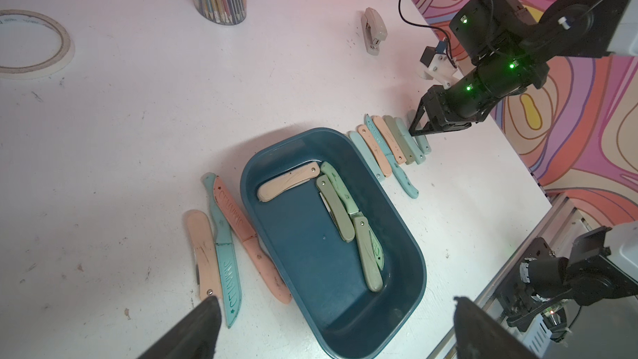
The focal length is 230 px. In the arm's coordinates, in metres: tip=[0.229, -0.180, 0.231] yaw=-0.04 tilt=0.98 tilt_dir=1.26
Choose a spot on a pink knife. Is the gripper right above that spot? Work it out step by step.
Pink knife: pixel (231, 208)
Spot straight below the gripper: (265, 304)
Gap right in the image ≈ -0.054 m
Gap up in the image ≈ 0.098 m
Image right, in the arm's axes = (cos(yaw), sin(yaw)) = (cos(-0.04), sin(-0.04)) = (0.999, -0.040)
Image up, in the arm's axes = (-sin(yaw), cos(yaw)) = (0.040, 0.999)
Move = gap right × image right + gap up × image up = -0.054 × (0.999, -0.040) + 0.098 × (0.040, 0.999) = (-0.050, 0.100) m
Target = tip + move = (0.229, -0.180) + (-0.050, 0.100) = (0.179, -0.080) m
Length of the move = √((-0.050)² + 0.100²) = 0.112 m
Lined up (within 0.02 m)? 0.112 ≥ 0.02, so no
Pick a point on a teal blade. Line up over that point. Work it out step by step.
Teal blade: pixel (229, 279)
Spot straight below the gripper: (265, 304)
Gap right in the image ≈ -0.044 m
Gap up in the image ≈ 0.023 m
Image right, in the arm's axes = (cos(yaw), sin(yaw)) = (cos(-0.04), sin(-0.04)) = (0.999, -0.040)
Image up, in the arm's axes = (-sin(yaw), cos(yaw)) = (0.040, 0.999)
Move = gap right × image right + gap up × image up = -0.044 × (0.999, -0.040) + 0.023 × (0.040, 0.999) = (-0.043, 0.025) m
Target = tip + move = (0.229, -0.180) + (-0.043, 0.025) = (0.186, -0.155) m
Length of the move = √((-0.043)² + 0.025²) = 0.050 m
Lined up to begin with (within 0.02 m)? 0.050 ≥ 0.02, so no
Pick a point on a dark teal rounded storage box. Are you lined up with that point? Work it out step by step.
Dark teal rounded storage box: pixel (310, 261)
Spot straight below the gripper: (265, 304)
Gap right in the image ≈ 0.051 m
Gap up in the image ≈ 0.046 m
Image right, in the arm's axes = (cos(yaw), sin(yaw)) = (cos(-0.04), sin(-0.04)) = (0.999, -0.040)
Image up, in the arm's axes = (-sin(yaw), cos(yaw)) = (0.040, 0.999)
Move = gap right × image right + gap up × image up = 0.051 × (0.999, -0.040) + 0.046 × (0.040, 0.999) = (0.053, 0.044) m
Target = tip + move = (0.229, -0.180) + (0.053, 0.044) = (0.282, -0.136) m
Length of the move = √(0.053² + 0.044²) = 0.069 m
Lined up (within 0.02 m)? 0.069 ≥ 0.02, so no
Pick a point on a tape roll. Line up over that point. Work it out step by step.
Tape roll: pixel (66, 43)
Spot straight below the gripper: (265, 304)
Gap right in the image ≈ -0.277 m
Gap up in the image ≈ 0.272 m
Image right, in the arm's axes = (cos(yaw), sin(yaw)) = (cos(-0.04), sin(-0.04)) = (0.999, -0.040)
Image up, in the arm's axes = (-sin(yaw), cos(yaw)) = (0.040, 0.999)
Move = gap right × image right + gap up × image up = -0.277 × (0.999, -0.040) + 0.272 × (0.040, 0.999) = (-0.266, 0.283) m
Target = tip + move = (0.229, -0.180) + (-0.266, 0.283) = (-0.037, 0.103) m
Length of the move = √((-0.266)² + 0.283²) = 0.388 m
Lined up to begin with (within 0.02 m)? 0.388 ≥ 0.02, so no
